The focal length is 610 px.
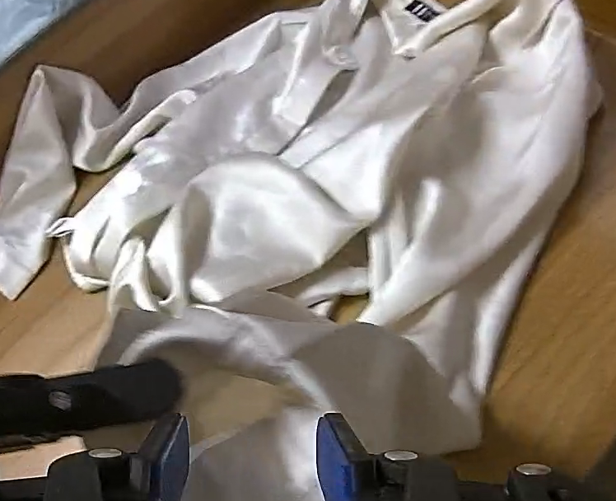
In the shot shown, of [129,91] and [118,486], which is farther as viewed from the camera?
[129,91]

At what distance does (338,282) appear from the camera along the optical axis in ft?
1.363

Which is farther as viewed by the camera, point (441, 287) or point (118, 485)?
point (441, 287)

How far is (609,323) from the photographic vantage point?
0.349 m

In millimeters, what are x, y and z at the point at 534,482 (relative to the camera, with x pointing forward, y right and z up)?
(82, 34, -34)

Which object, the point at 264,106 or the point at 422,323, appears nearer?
the point at 422,323

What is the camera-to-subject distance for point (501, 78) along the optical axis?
44.5cm

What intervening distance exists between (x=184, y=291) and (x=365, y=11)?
1.179 ft

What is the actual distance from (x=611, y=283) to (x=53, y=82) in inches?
22.35

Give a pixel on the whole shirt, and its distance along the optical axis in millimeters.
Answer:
(393, 156), 416 millimeters

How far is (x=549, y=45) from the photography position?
1.364 ft

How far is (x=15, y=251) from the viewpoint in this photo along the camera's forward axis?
58.3 centimetres

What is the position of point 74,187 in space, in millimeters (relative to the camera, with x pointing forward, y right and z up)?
(619, -247, 69)

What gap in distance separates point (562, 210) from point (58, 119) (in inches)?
19.95

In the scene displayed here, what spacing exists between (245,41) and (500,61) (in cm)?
30.2

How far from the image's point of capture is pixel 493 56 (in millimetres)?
463

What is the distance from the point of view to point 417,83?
447mm

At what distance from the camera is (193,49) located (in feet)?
2.297
